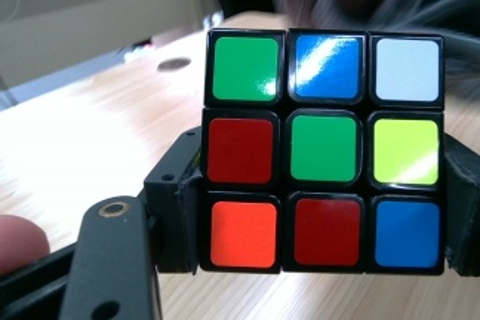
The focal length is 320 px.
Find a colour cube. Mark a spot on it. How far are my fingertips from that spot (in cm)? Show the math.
Where the fingertips would meet: at (305, 163), depth ≈ 11.4 cm
Colour cube: at (323, 202), depth ≈ 7.8 cm
Ahead = object depth - fingertip depth = 7.8 - 11.4 = -3.6 cm
Right of the fingertips ≈ 0.1 cm
Down from the fingertips ≈ 0.7 cm
Distance = sqrt(ahead^2 + right^2 + down^2) = sqrt((-3.6)^2 + 0.1^2 + 0.7^2) = 3.7 cm
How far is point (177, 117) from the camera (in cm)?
34.4
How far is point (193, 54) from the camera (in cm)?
49.8
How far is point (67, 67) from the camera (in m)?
1.418
